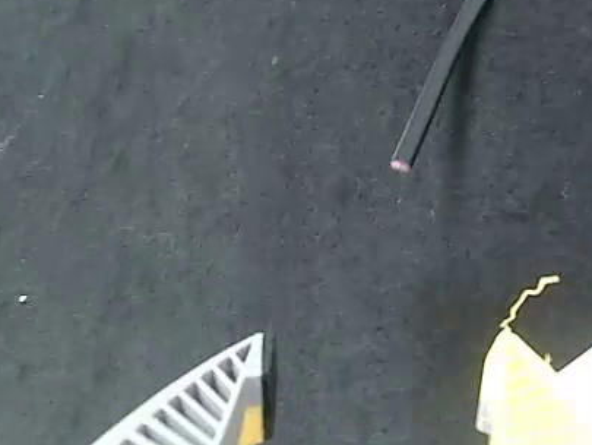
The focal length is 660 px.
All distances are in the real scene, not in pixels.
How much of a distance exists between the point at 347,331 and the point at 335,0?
94 mm

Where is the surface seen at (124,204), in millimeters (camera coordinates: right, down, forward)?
(-51, -5, 200)

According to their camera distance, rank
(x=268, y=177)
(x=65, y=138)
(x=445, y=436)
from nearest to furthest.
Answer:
1. (x=445, y=436)
2. (x=268, y=177)
3. (x=65, y=138)

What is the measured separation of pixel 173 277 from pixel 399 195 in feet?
0.23

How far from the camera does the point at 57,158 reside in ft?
0.69

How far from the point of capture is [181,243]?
0.19 metres

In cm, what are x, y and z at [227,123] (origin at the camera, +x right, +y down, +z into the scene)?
(-2.0, -2.9, 19.6)

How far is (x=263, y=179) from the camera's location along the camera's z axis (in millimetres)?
189

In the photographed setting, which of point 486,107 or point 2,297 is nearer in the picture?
point 486,107

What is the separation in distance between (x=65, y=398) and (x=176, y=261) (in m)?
0.05

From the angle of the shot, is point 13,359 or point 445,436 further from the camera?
point 13,359

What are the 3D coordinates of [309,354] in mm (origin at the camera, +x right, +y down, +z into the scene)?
(4, 35, 176)

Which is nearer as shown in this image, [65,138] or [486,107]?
[486,107]

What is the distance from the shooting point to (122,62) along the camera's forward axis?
0.21 meters

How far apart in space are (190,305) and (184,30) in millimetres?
84

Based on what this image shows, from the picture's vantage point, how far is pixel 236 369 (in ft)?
0.37

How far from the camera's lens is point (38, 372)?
198 mm

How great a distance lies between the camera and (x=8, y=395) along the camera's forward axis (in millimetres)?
199

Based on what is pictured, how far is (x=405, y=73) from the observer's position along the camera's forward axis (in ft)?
0.60

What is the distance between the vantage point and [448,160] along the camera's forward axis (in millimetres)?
175

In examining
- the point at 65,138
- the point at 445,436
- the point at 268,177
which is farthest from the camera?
the point at 65,138

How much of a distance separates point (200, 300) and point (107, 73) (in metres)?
0.08
